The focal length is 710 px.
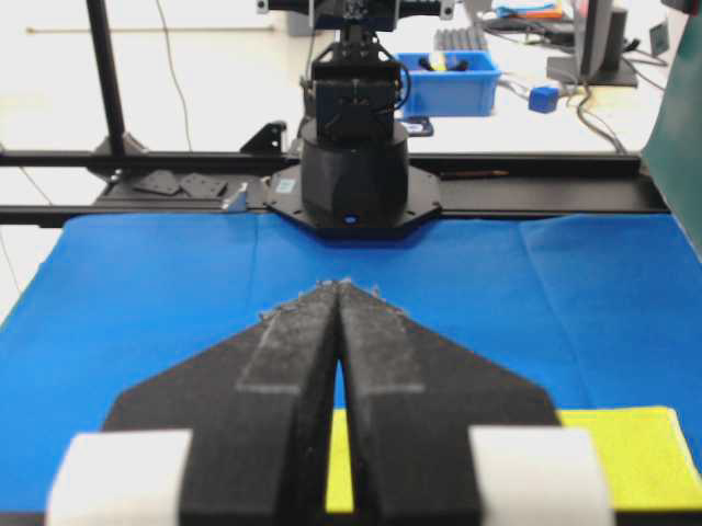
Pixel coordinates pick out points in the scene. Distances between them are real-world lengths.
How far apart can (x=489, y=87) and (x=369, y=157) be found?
1472 millimetres

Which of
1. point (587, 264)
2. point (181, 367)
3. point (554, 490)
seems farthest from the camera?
point (587, 264)

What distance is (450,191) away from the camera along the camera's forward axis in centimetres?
90.1

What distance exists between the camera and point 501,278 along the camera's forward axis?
723mm

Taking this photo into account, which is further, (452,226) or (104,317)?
(452,226)

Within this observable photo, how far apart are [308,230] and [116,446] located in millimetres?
732

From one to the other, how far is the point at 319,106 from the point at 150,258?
0.782 ft

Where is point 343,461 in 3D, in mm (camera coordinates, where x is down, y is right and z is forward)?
(126, -2, 475)

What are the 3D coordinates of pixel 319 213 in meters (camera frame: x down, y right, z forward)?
(-0.068, -0.030, 0.801)

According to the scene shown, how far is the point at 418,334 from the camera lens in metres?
0.11

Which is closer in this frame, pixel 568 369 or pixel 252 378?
pixel 252 378

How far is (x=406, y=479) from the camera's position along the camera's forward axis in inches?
3.04

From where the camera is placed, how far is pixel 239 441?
0.08 m

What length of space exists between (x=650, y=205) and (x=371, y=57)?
404 mm

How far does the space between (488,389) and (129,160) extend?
945 millimetres

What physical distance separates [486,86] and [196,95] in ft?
3.02

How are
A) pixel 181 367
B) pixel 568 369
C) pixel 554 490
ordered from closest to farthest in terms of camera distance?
1. pixel 554 490
2. pixel 181 367
3. pixel 568 369

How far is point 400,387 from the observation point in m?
0.09

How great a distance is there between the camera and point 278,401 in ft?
0.29

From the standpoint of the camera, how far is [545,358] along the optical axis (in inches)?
24.00

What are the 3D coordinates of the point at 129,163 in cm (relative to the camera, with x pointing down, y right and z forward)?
(-14.9, -29.3, 96.6)

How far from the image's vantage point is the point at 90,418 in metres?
0.54
